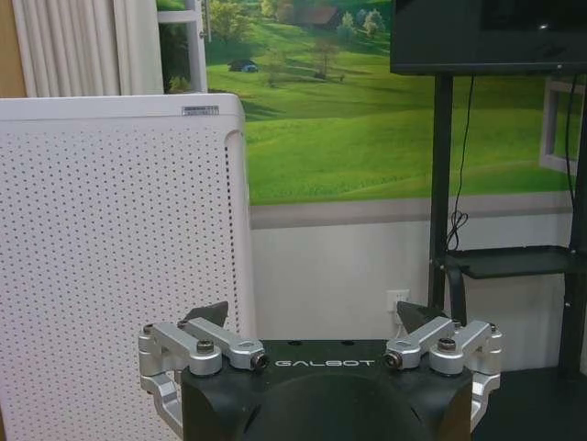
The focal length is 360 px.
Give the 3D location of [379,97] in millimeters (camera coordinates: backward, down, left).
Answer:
(-1235, -441, -290)

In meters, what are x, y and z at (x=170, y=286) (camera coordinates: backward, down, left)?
(-0.765, 0.127, 0.265)

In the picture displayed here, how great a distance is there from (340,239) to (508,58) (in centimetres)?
74.2

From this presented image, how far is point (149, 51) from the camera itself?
1057 millimetres

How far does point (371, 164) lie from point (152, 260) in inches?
32.38

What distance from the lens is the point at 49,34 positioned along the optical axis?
1.00m

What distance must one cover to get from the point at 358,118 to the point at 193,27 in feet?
2.04

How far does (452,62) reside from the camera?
97.6cm

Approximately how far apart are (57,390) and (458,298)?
1074mm

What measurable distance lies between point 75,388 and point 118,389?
9.3 cm

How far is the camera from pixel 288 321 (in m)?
1.37

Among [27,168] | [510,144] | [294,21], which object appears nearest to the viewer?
[27,168]

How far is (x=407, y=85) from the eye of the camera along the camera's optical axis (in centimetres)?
123.4

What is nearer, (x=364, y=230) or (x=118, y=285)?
(x=118, y=285)

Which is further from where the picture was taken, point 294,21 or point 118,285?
point 294,21

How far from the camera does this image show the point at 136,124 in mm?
703

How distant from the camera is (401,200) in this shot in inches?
51.35

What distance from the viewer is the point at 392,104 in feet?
4.07

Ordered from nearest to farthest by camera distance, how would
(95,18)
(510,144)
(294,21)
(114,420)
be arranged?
(114,420) → (95,18) → (294,21) → (510,144)

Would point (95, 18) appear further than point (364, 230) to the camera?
No

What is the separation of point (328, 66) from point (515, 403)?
131.6cm

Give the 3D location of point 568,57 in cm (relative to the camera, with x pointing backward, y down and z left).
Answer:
(-100.3, -47.3, -76.6)

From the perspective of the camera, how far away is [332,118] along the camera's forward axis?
4.063ft
